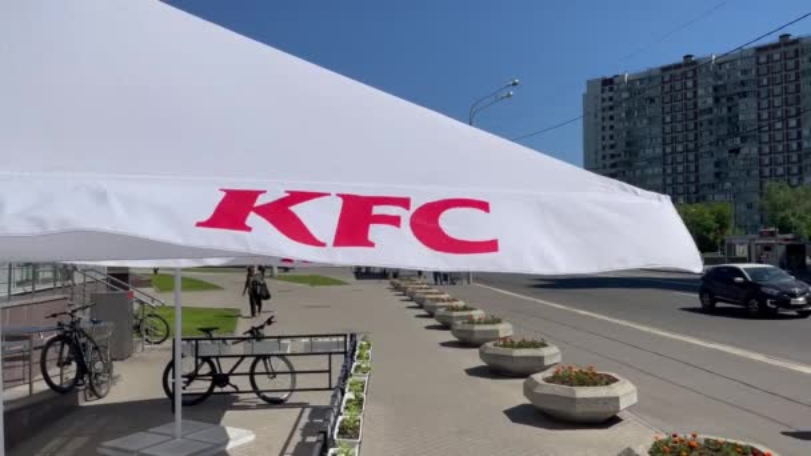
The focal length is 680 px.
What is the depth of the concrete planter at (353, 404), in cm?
661.9
